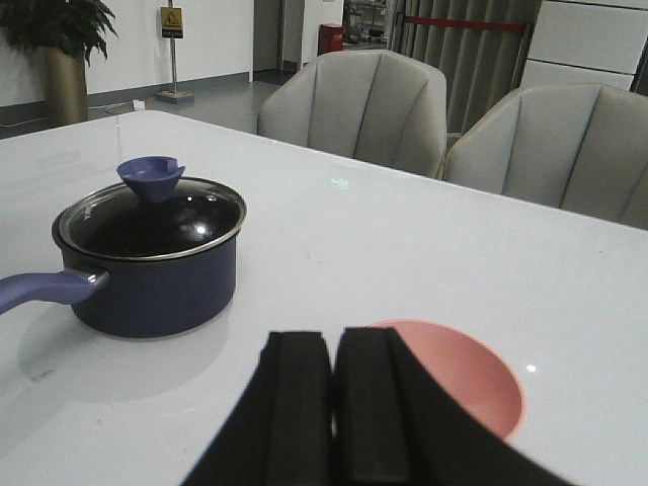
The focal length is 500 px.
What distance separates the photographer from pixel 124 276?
41.0 centimetres

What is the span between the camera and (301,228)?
0.692m

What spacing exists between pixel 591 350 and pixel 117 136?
88.2cm

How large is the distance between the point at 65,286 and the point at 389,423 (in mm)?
355

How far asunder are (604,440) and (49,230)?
634 millimetres

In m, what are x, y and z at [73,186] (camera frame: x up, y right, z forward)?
(0.067, -0.373, 0.756)

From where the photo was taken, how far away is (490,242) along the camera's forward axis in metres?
0.701

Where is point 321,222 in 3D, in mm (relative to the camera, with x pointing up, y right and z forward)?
(13, 1, 717)

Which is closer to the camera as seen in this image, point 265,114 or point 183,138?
point 183,138

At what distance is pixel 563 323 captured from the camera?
21.25 inches

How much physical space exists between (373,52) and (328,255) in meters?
0.805

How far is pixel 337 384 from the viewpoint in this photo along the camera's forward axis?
0.324 ft

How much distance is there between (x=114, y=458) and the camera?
346 millimetres

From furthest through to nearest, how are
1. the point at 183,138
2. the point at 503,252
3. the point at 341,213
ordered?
1. the point at 183,138
2. the point at 341,213
3. the point at 503,252

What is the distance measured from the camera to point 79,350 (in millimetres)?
439

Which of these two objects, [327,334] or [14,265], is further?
[14,265]

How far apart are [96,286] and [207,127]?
2.486 ft

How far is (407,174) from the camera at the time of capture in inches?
36.56

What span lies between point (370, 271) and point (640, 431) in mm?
302

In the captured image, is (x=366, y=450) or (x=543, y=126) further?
(x=543, y=126)

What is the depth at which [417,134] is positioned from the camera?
113.3 cm

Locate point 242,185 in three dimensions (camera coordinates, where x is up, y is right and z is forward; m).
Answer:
(0.075, -0.129, 0.815)

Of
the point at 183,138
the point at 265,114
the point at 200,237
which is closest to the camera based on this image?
the point at 200,237
